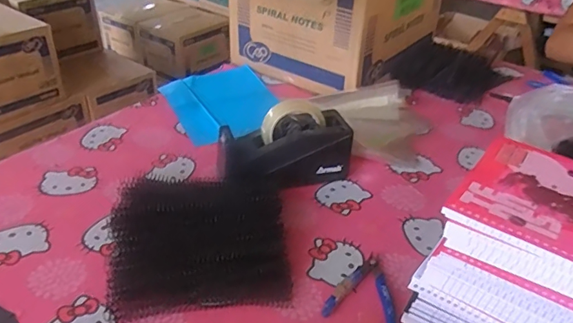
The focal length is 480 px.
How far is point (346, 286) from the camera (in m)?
0.575
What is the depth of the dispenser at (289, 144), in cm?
72.4
